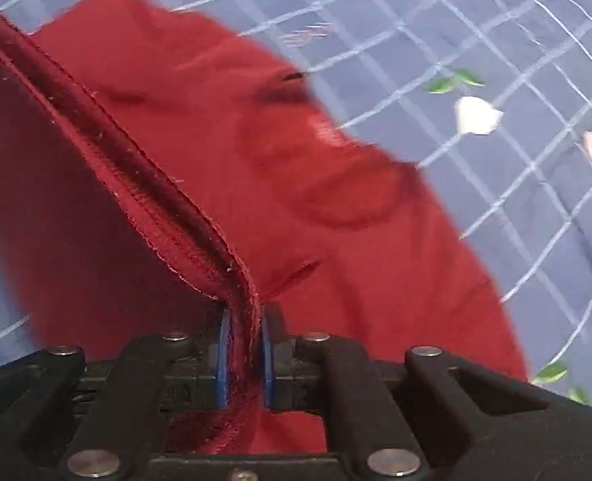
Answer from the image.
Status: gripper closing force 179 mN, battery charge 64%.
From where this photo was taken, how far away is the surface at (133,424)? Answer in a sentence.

The camera sees the surface at (133,424) at a depth of 6.6 centimetres.

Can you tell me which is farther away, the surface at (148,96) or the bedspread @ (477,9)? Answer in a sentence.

Of the surface at (148,96) and the bedspread @ (477,9), the more distant from the viewpoint is the bedspread @ (477,9).

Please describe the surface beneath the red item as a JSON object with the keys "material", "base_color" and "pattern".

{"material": "fabric", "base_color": "blue", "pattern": "crossed pale lines with flowers and leaves"}

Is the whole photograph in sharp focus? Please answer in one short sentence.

No, parts of the image appear soft and blurred.

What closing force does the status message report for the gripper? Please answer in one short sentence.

The reported closing force is 179 mN.

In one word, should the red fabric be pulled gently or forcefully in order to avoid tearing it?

Gently

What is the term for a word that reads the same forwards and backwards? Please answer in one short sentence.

Such a word is called a palindrome.

